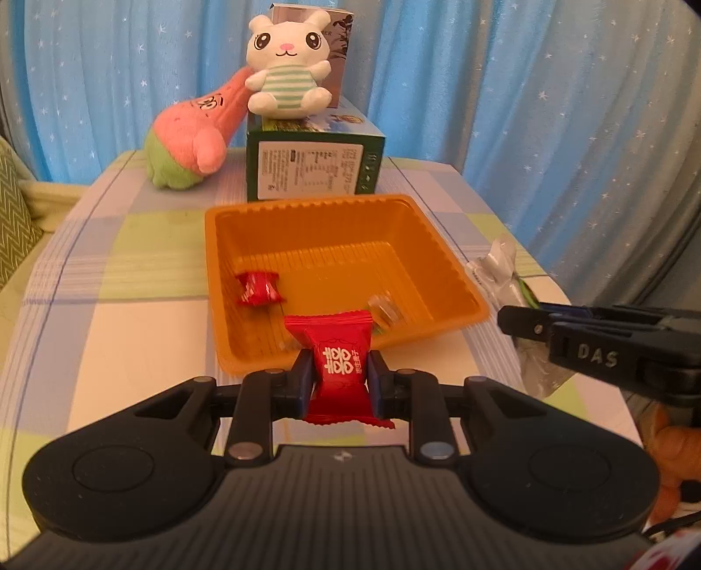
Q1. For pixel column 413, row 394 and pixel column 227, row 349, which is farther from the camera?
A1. Pixel column 227, row 349.

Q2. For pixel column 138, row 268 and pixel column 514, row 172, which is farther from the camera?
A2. Pixel column 514, row 172.

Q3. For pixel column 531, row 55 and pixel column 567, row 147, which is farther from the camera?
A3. Pixel column 567, row 147.

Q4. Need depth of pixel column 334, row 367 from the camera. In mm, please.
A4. Roughly 140 millimeters.

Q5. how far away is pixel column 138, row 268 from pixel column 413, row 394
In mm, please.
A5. Roughly 393 millimeters.

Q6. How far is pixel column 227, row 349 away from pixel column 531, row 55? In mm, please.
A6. Roughly 886 millimeters.

